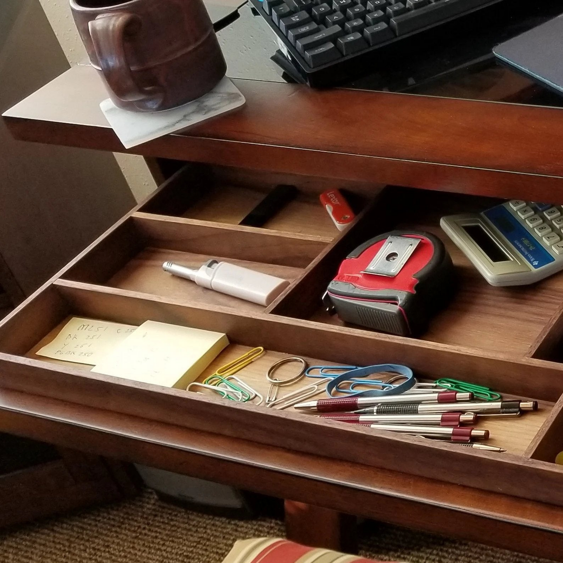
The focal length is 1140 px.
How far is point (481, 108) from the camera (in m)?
0.811
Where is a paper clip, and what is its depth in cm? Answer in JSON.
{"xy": [469, 388], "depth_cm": 78.7}
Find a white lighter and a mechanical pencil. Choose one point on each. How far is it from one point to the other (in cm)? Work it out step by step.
White lighter: pixel (232, 279), depth ≈ 91.6 cm
Mechanical pencil: pixel (378, 401), depth ≈ 79.7 cm
Gap in the image plane ≈ 13.6 cm
Depth gap = 91.6 - 79.7 = 11.9 cm
Distance = √(gap in the image plane² + depth gap²) = √(13.6² + 11.9²) = 18.1 cm
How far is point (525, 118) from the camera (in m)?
0.791
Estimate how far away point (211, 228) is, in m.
0.965
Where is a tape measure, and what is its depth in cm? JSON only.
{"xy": [393, 283], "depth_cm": 83.7}
